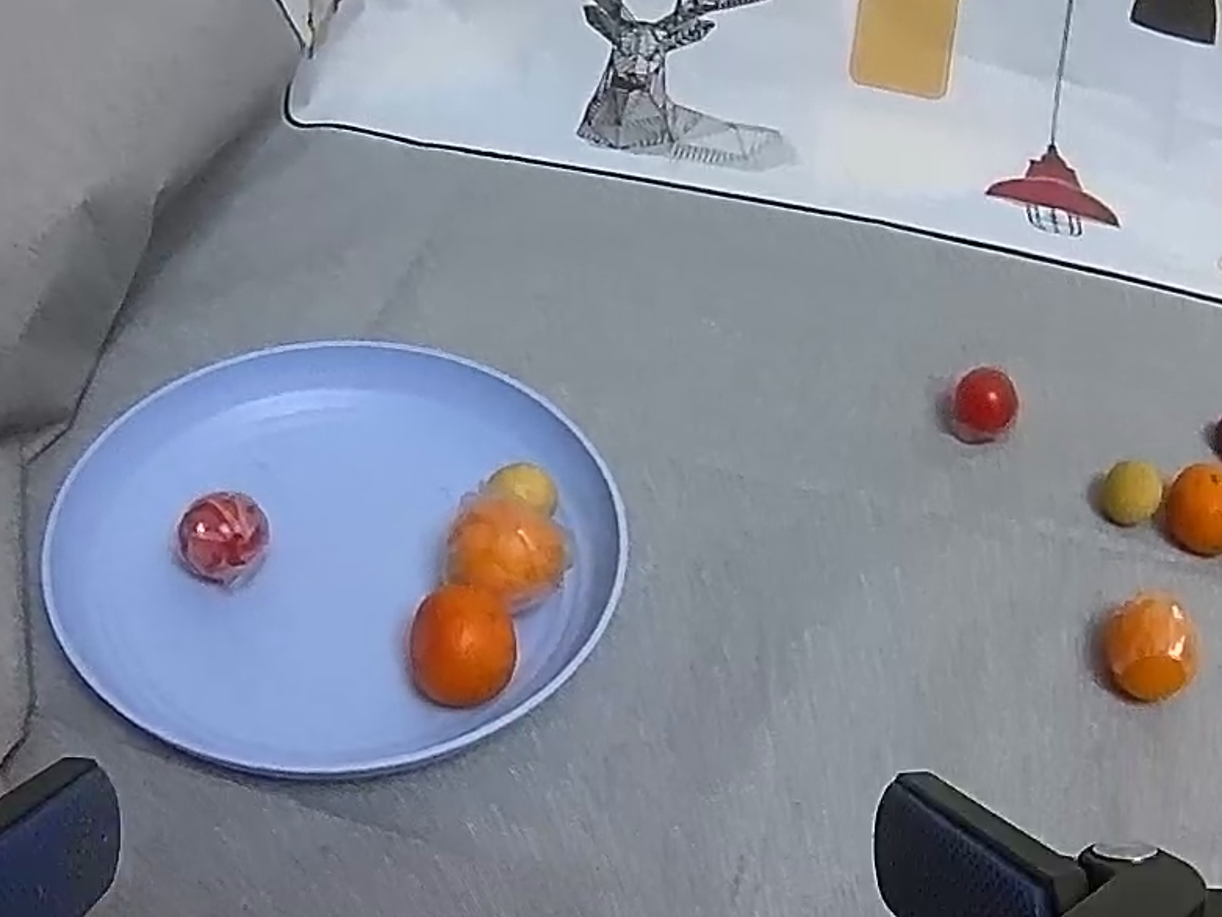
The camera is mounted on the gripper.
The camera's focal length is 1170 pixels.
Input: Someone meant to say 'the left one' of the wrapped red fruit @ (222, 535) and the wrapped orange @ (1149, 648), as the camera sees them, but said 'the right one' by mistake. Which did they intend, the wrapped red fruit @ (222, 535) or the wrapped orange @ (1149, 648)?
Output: the wrapped red fruit
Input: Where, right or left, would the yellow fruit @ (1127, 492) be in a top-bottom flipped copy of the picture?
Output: right
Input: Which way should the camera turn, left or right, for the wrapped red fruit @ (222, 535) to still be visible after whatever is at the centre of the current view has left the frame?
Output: left
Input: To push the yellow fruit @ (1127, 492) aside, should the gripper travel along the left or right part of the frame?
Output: right
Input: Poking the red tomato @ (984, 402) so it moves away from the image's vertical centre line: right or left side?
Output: left
